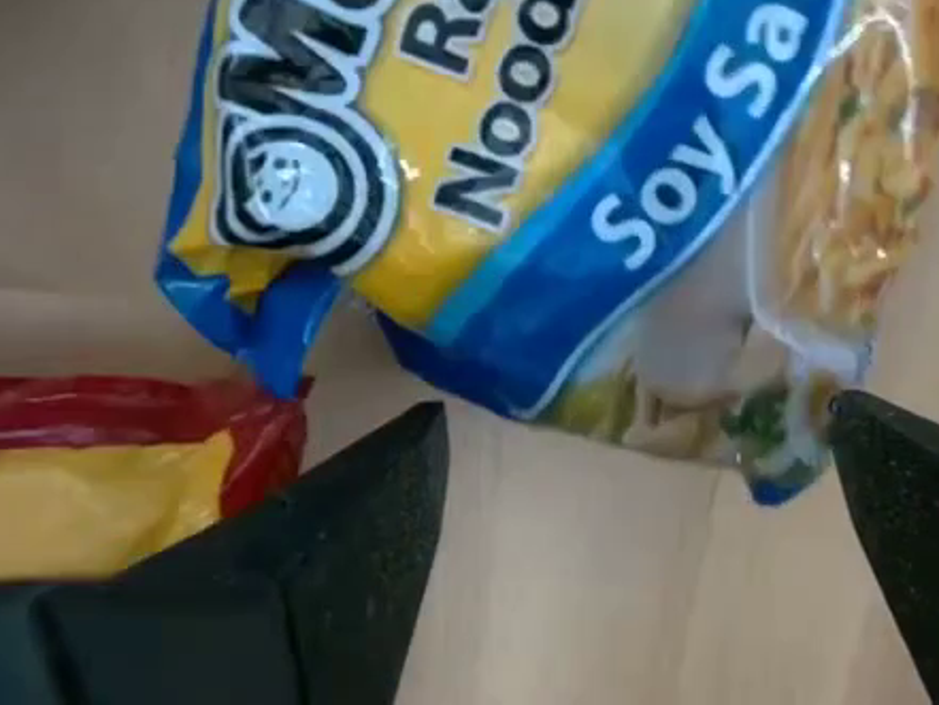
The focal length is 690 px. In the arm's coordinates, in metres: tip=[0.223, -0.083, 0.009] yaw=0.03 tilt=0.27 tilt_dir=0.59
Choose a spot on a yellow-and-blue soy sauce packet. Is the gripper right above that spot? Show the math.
Yellow-and-blue soy sauce packet: at (497, 109)
Spot straight below the gripper: (593, 389)
Gap right in the picture ≈ -0.024 m
Gap up in the picture ≈ 0.048 m
Picture right, in the arm's axes = (cos(yaw), sin(yaw)) = (cos(0.03), sin(0.03)) = (1.000, 0.030)
Picture up, in the arm's axes = (-sin(yaw), cos(yaw)) = (-0.030, 1.000)
Move = gap right · picture right + gap up · picture up = -0.024 · (1.000, 0.030) + 0.048 · (-0.030, 1.000) = (-0.025, 0.047) m
New position = tip + move = (0.223, -0.083) + (-0.025, 0.047) = (0.198, -0.036) m
Distance to move = √((-0.025)² + 0.047²) = 0.053 m
Lined up (within 0.02 m)? 0.053 ≥ 0.02, so no
